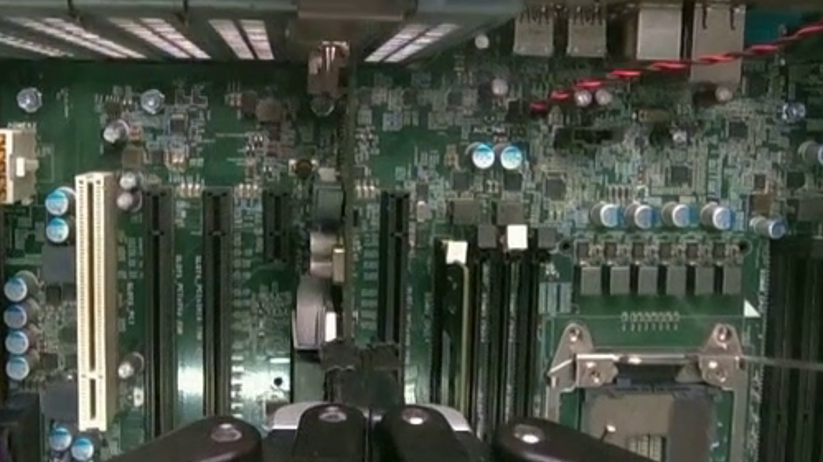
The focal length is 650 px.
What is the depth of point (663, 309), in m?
0.24
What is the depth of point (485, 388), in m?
0.23
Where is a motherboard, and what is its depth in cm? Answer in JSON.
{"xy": [538, 236], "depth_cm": 21.4}
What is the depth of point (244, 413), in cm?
23.1
